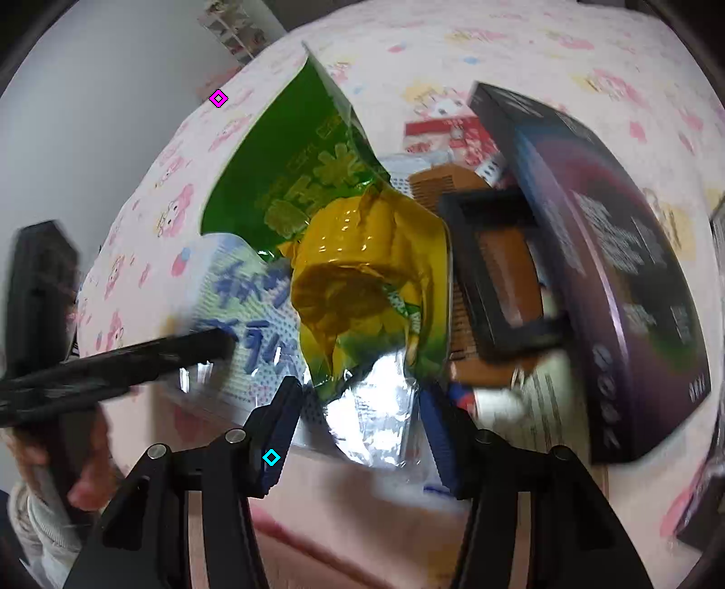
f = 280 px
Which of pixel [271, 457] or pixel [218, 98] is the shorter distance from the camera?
Pixel [271, 457], by the look of it.
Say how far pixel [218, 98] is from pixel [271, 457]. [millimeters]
Best guess: 729mm.
